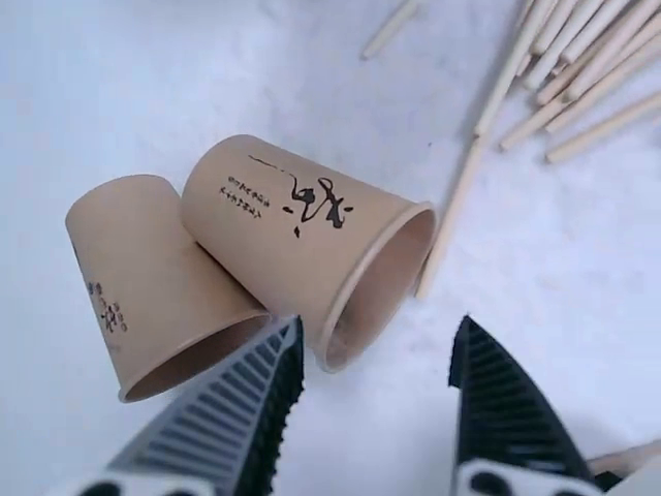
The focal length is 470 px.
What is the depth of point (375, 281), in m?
0.206
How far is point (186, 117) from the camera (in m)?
0.242
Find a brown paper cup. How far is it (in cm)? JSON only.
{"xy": [328, 248], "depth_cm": 14.9}
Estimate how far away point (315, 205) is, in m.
0.159
